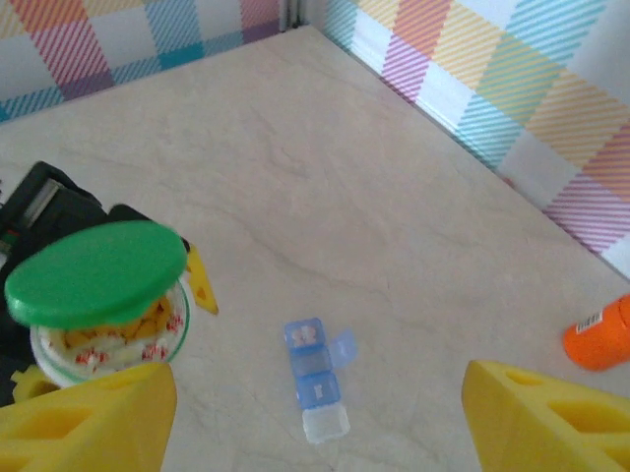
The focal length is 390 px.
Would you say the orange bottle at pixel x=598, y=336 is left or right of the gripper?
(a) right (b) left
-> a
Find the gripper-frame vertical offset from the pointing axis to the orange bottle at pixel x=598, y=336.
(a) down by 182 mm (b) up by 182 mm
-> a
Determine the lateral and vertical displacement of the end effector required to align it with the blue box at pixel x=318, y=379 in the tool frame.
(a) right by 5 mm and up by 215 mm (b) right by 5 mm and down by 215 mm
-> b
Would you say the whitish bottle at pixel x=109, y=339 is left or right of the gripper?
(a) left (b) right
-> a
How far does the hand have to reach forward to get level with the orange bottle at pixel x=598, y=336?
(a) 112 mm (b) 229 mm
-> b
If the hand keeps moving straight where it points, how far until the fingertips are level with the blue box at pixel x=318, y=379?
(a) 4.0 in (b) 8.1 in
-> b
